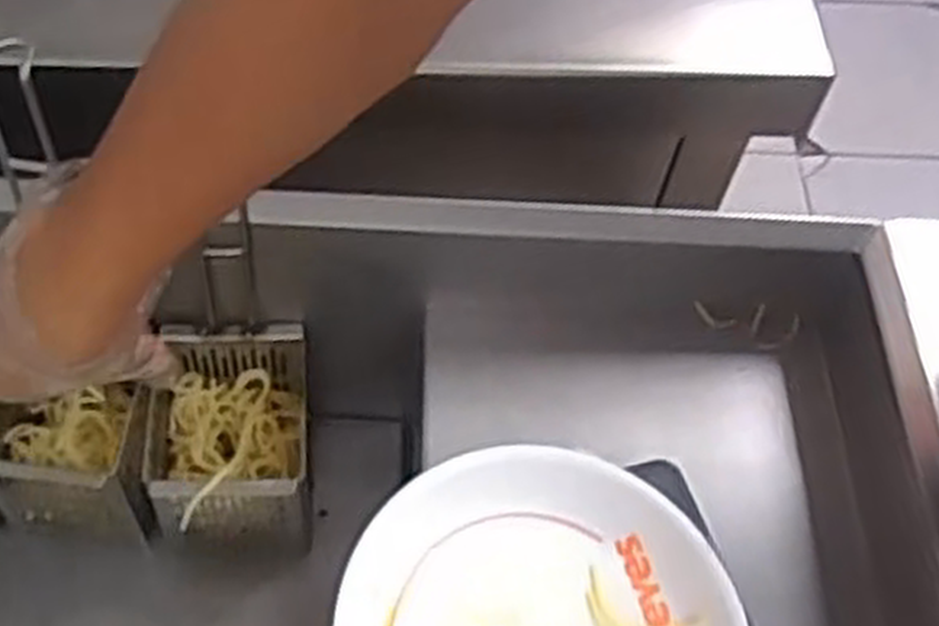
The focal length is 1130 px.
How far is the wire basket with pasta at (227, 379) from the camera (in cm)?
68.9
